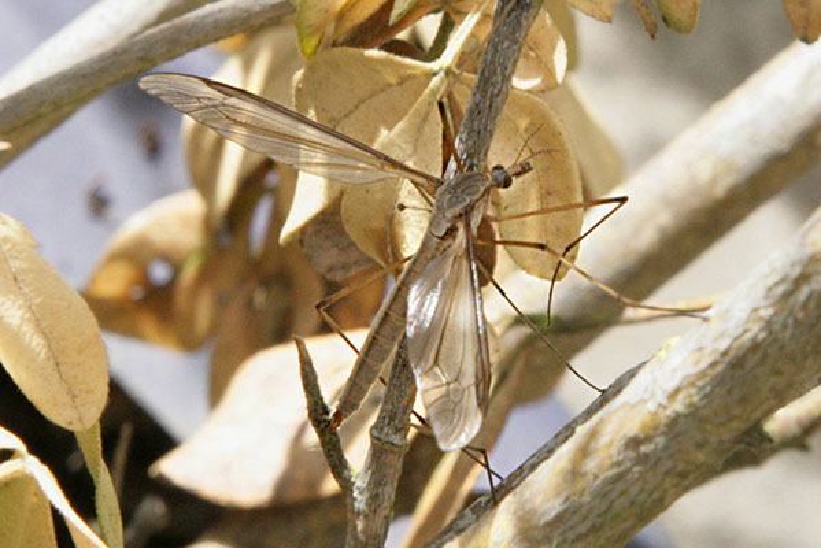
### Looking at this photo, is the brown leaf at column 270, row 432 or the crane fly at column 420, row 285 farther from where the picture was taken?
The brown leaf.

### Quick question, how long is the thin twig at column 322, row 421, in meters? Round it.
0.01 m.

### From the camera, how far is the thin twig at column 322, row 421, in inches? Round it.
4 in.

